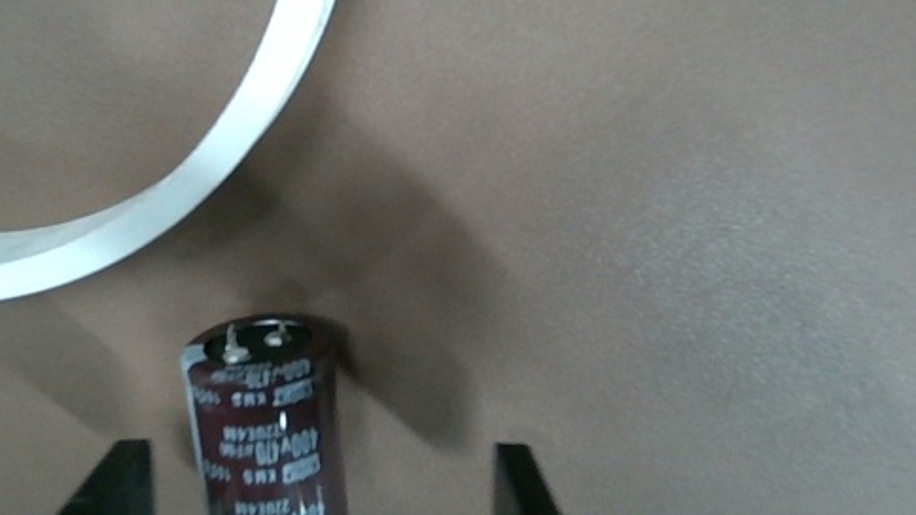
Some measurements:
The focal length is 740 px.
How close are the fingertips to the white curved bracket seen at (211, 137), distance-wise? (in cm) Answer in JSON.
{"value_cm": 8.7}

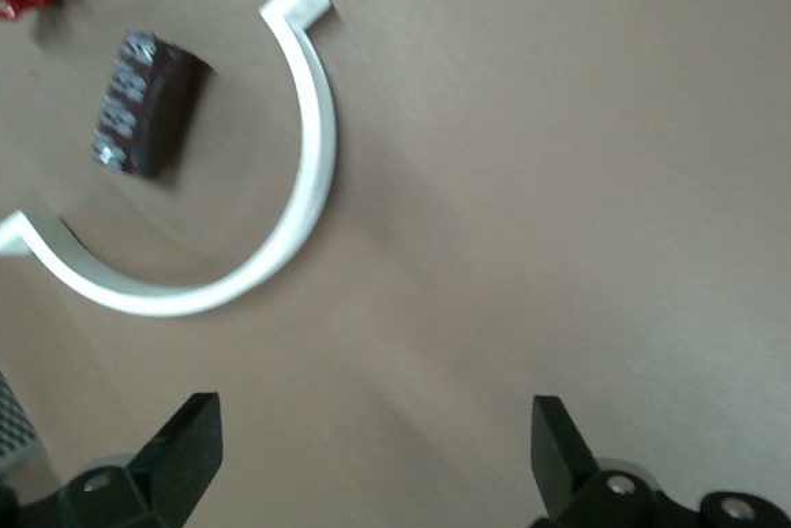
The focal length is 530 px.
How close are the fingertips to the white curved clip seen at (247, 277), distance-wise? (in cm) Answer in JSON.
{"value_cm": 10.0}

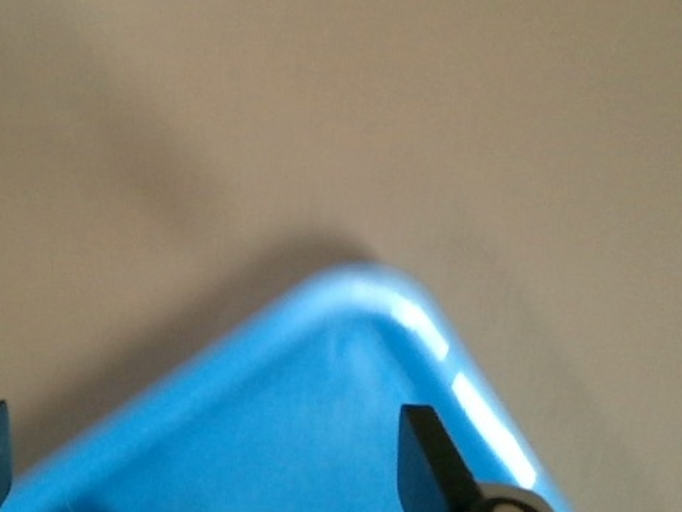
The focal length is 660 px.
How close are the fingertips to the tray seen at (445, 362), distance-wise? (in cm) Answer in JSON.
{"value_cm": 11.9}

